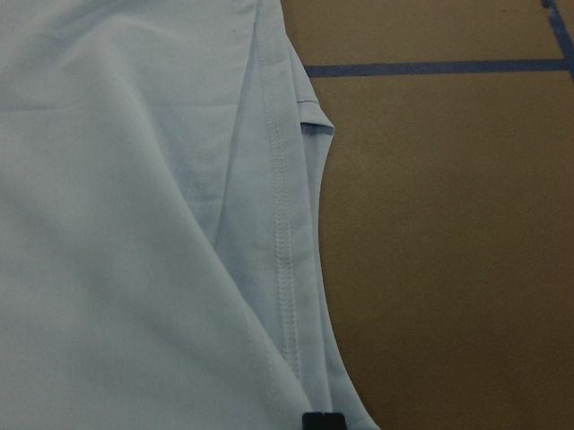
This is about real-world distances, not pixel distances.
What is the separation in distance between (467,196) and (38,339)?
231mm

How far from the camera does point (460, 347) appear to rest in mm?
195

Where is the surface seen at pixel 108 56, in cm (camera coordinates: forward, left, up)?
(27.4, 11.9, 10.4)

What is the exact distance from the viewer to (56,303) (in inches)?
8.02

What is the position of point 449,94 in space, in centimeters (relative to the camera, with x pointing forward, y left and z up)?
(26.1, -10.2, 7.5)

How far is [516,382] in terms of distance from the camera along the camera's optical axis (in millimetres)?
189

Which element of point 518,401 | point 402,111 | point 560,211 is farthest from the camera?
point 402,111

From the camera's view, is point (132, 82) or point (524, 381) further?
point (132, 82)

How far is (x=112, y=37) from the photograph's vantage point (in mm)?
283

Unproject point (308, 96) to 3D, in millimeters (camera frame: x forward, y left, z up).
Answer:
(256, -13, 73)

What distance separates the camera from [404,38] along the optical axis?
0.282 metres

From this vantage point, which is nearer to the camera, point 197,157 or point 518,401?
point 518,401

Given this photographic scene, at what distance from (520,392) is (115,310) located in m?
0.193

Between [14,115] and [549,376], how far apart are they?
325 millimetres

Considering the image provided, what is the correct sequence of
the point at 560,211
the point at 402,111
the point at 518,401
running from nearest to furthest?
1. the point at 518,401
2. the point at 560,211
3. the point at 402,111

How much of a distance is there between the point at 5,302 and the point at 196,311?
9.5 cm

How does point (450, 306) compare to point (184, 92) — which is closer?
point (450, 306)

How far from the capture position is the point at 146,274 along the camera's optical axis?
21.0 cm

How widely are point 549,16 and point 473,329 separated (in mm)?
236

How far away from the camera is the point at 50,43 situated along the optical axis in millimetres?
281

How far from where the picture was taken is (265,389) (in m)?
0.186

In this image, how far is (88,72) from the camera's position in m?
0.268

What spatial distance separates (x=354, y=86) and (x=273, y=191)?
9.2cm
